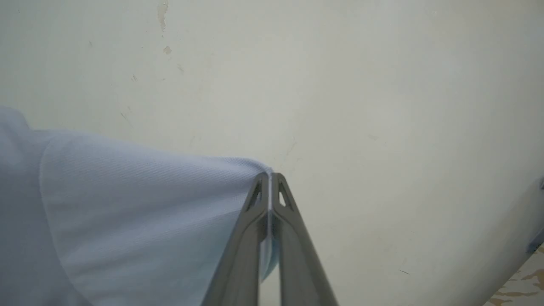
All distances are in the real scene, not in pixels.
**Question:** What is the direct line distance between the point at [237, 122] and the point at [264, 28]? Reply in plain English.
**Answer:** Between the point at [237, 122] and the point at [264, 28], the distance is 20.3 cm.

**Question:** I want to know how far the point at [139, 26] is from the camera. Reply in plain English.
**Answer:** The distance between the lens and the point at [139, 26] is 42.9 cm.

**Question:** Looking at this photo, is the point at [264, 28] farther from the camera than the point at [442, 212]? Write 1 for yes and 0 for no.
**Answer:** 0

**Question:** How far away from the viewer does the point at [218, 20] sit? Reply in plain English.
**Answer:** The depth of the point at [218, 20] is 42.3 cm.

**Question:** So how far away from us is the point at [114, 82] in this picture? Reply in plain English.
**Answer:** The distance between the lens and the point at [114, 82] is 46.3 cm.

